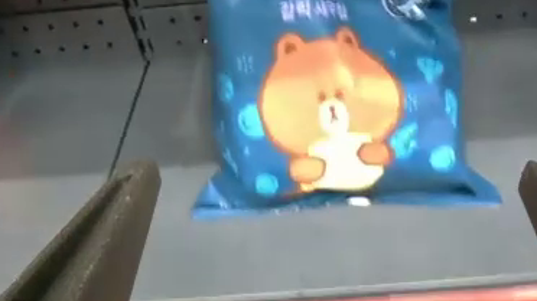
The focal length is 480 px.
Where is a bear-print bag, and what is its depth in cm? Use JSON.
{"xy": [335, 42], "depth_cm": 26.5}
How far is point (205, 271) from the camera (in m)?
0.302
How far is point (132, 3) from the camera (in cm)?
43.8
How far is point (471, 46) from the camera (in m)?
0.458
